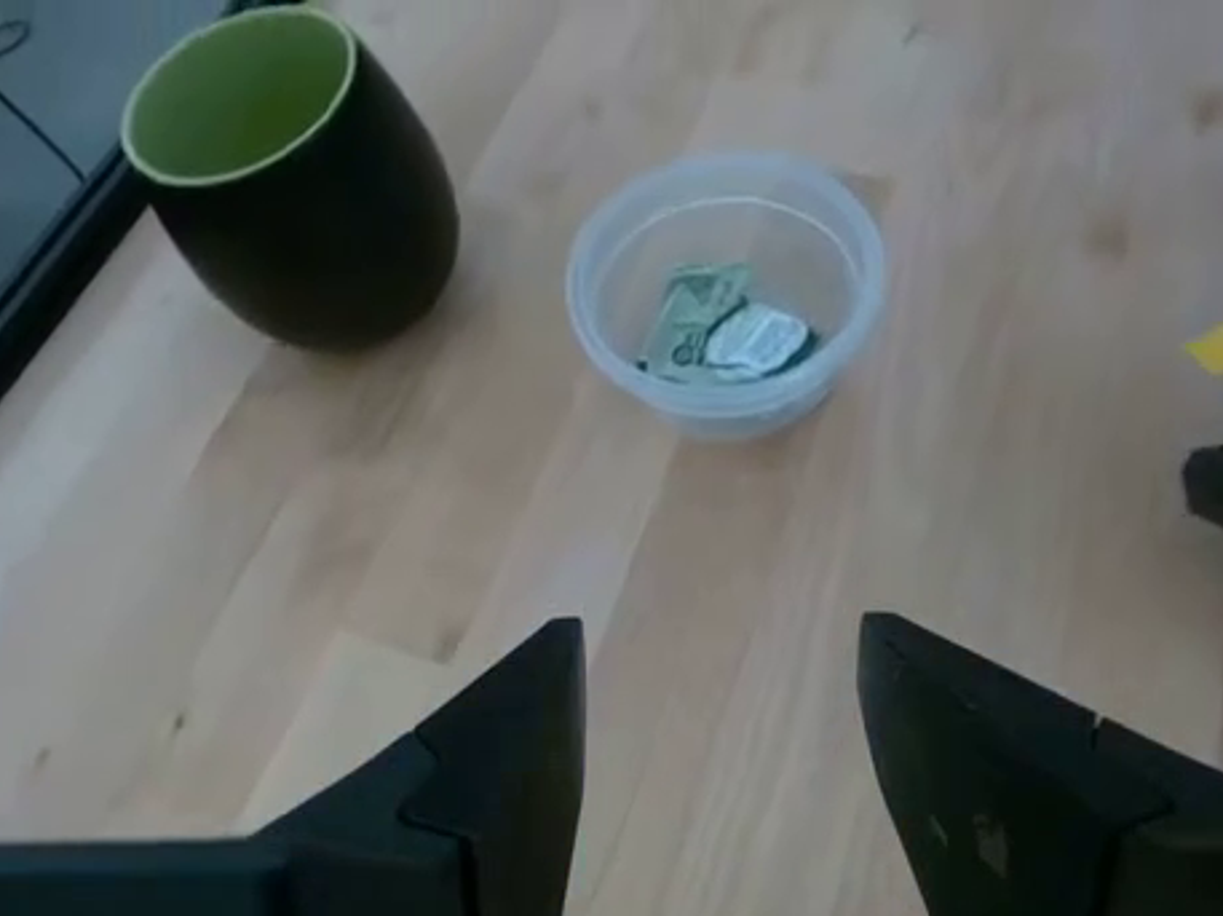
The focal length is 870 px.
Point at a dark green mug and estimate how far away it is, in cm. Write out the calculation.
Location: (341, 263)
Endpoints: (186, 256), (409, 107)
Size in pixels = √((409 − 186)² + (256 − 107)²) = 268 px
Actual size ≈ 9.3 cm
Distance from the camera = focal length × actual size / size in pixels = 870 × 9.3 / 268 = 30.2 cm
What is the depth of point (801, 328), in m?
0.333
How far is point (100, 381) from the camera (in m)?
0.382
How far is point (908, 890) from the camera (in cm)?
24.5
